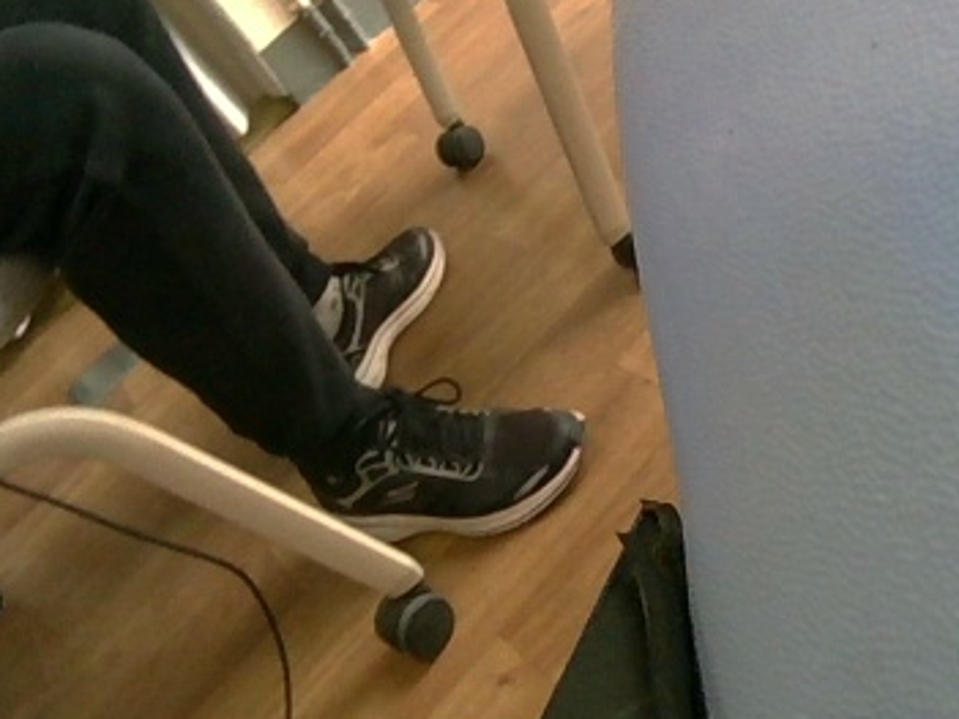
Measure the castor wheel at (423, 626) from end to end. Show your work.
Real size ≈ 5.8 cm
Edges: (386, 600), (446, 643)
Apparent size = √((446 - 386)² + (643 - 600)²) = 74 px
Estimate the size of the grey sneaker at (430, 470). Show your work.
Real size ≈ 17.7 cm
Edges: (353, 461), (567, 486)
Apparent size = √((567 - 353)² + (486 - 461)²) = 215 px
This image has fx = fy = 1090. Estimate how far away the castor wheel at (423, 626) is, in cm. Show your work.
Distance from the camera = focal length · real size / apparent size = 1090 · 5.8 / 74 = 85.4 cm
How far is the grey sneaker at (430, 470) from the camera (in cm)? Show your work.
Distance from the camera = focal length · real size / apparent size = 1090 · 17.7 / 215 = 89.7 cm
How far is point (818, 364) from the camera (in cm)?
6.7
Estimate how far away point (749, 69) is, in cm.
7.2
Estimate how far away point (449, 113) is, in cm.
133.2
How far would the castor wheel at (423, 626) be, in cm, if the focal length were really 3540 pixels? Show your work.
Distance from the camera = focal length · real size / apparent size = 3540 · 5.8 / 74 = 277.5 cm
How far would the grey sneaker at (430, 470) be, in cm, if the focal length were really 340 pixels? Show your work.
Distance from the camera = focal length · real size / apparent size = 340 · 17.7 / 215 = 28.0 cm
